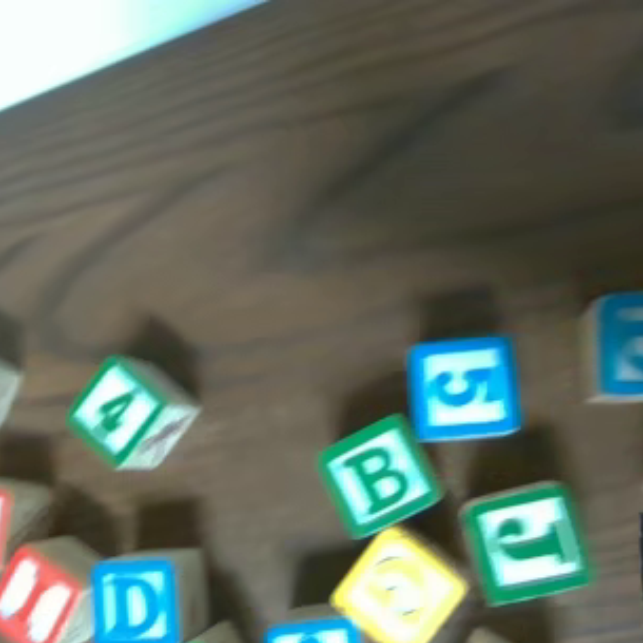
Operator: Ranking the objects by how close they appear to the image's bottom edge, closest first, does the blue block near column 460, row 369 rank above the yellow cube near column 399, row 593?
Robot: No.
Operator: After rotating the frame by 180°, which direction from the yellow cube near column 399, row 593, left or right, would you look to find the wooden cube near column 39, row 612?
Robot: Right.
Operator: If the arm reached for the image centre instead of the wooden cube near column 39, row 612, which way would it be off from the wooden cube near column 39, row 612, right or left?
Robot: Right.
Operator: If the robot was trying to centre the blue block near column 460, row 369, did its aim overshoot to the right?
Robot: No.
